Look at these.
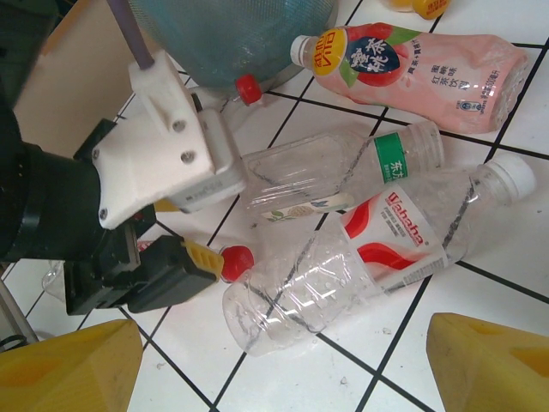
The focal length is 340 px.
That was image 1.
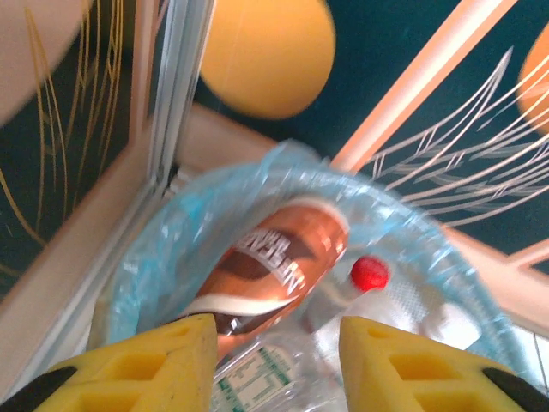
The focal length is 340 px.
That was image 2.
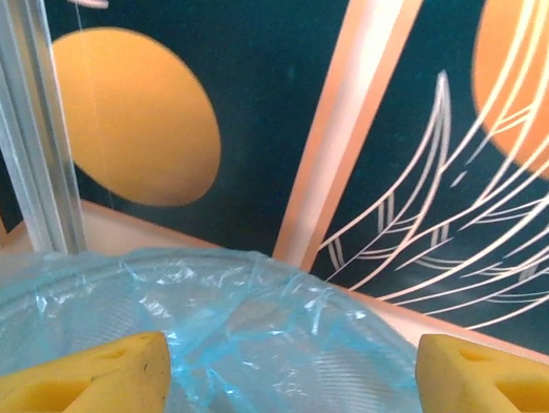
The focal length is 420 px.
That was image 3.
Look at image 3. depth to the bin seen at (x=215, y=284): 0.23 m
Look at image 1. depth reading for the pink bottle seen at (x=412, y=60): 0.26 m
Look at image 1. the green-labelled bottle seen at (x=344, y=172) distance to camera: 0.30 m
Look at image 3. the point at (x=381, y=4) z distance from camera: 0.25 m
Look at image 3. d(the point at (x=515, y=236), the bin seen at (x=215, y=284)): 0.26 m
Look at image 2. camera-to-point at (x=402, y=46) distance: 0.36 m
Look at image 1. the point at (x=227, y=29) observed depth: 0.33 m
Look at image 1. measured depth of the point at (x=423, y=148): 0.26 m
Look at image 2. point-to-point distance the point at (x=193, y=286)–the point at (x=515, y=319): 0.72 m
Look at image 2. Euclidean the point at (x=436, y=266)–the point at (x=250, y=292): 0.15 m
